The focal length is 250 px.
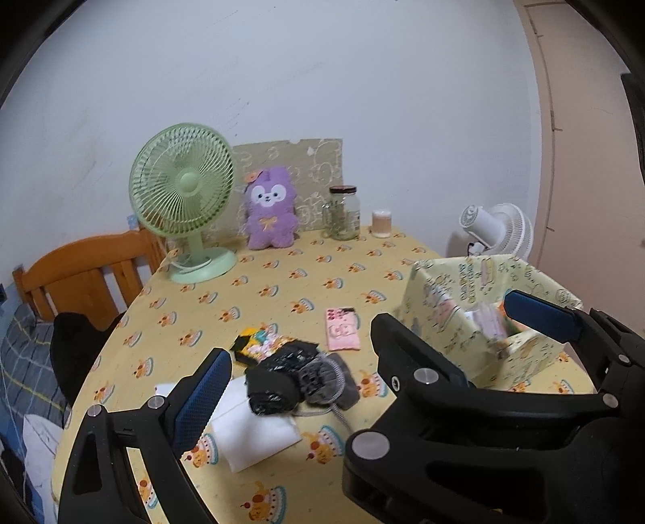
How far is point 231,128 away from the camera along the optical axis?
555 mm

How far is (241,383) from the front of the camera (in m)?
0.226

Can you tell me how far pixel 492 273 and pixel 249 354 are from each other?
0.345m

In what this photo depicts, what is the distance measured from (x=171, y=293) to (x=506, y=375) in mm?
557

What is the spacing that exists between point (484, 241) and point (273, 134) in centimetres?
74.8

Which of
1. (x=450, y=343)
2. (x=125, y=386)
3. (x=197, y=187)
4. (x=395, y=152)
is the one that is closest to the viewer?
(x=450, y=343)

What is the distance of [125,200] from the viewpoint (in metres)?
0.543

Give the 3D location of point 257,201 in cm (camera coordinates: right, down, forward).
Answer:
(-17.3, -20.4, 59.3)

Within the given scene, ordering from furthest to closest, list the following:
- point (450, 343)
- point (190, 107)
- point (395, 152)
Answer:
point (395, 152) → point (190, 107) → point (450, 343)

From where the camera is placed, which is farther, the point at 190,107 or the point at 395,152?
the point at 395,152

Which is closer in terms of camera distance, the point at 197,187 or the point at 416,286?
the point at 416,286

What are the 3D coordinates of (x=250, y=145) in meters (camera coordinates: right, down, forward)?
(-0.207, -0.378, 0.594)

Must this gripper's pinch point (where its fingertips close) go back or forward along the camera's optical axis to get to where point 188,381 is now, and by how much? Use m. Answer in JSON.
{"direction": "back", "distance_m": 0.048}

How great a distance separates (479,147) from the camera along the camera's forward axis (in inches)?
28.65

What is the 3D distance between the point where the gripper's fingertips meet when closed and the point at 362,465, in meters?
0.090

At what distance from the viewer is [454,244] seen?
90.2 cm

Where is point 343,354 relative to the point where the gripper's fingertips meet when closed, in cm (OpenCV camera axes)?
(2.2, 5.4, 16.4)

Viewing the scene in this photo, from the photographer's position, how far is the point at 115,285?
0.632 metres

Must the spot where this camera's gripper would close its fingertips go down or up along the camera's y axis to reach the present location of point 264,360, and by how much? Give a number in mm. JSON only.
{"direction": "down", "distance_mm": 39}

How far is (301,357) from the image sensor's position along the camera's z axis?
0.238 meters

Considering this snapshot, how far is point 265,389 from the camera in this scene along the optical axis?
179mm

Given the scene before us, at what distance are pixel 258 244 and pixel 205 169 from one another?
0.863 feet

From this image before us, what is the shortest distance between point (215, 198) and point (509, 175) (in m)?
1.147

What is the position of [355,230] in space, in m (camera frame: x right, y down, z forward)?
(0.081, -0.140, 0.659)

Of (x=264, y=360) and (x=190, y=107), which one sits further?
(x=190, y=107)

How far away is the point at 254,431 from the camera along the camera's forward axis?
7.09 inches

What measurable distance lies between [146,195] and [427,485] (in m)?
0.484
